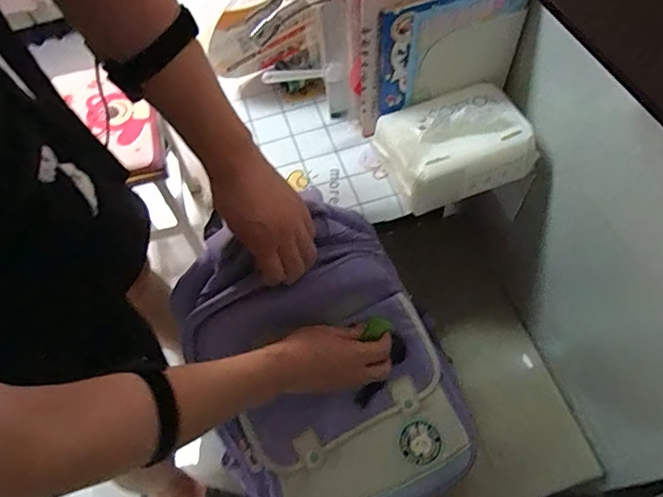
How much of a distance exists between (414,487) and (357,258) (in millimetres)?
313

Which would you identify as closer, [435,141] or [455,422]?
[435,141]

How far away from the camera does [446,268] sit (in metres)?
1.068

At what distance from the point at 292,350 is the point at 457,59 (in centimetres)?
38.5

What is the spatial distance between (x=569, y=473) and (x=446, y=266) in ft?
1.528

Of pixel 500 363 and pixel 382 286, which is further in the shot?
pixel 500 363

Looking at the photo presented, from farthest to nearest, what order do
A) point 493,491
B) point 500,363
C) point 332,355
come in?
point 500,363 > point 493,491 > point 332,355

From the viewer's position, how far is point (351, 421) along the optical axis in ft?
2.162

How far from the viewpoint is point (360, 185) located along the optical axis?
25.72 inches

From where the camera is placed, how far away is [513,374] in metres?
0.811

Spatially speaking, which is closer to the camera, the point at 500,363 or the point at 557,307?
the point at 557,307

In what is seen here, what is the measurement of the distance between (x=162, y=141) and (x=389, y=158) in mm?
700

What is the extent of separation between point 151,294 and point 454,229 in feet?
1.962

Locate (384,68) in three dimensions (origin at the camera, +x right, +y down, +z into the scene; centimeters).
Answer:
(5.9, -20.0, 55.9)

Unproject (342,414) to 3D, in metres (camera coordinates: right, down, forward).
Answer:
(0.014, 0.219, 0.662)

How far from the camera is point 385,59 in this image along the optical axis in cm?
54.9

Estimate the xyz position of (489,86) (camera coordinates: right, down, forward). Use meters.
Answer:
(0.199, -0.204, 0.630)

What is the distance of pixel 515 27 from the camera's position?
56.9cm

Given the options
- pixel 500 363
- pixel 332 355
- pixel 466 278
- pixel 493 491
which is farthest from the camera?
pixel 466 278

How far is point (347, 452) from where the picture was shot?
66.7 cm

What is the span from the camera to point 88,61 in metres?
1.109

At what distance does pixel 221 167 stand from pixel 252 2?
27.8 cm

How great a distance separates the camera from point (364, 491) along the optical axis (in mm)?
655
